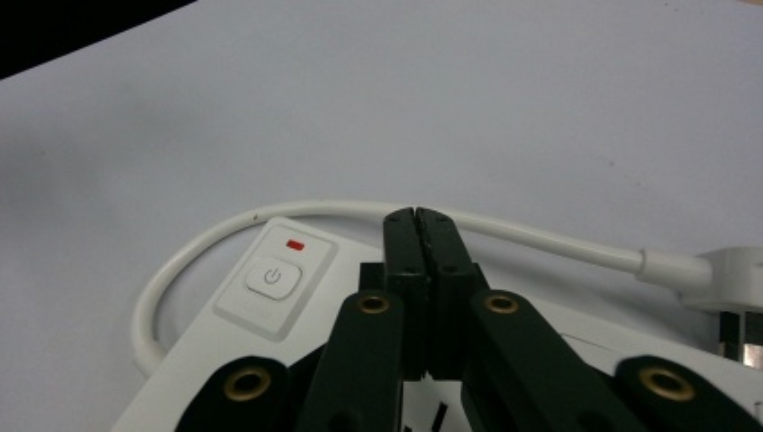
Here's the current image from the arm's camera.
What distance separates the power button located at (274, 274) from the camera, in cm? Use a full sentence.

The distance between the lens and the power button located at (274, 274) is 12.9 centimeters.

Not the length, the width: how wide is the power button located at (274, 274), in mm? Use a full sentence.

To fit around the power button located at (274, 274), the fingers should spread 12 millimeters.

